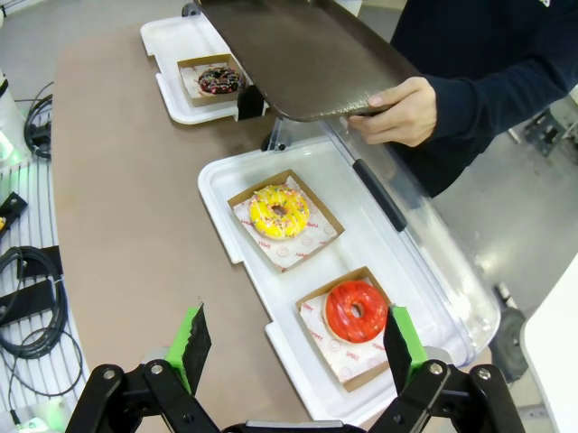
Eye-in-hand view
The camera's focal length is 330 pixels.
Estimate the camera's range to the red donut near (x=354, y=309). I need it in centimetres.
45.4 cm.

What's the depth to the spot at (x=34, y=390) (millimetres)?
416 mm.

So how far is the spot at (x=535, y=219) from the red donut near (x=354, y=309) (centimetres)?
237.7 cm.

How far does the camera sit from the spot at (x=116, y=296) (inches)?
16.5 in.

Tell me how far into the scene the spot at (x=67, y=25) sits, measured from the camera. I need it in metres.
1.953 m.

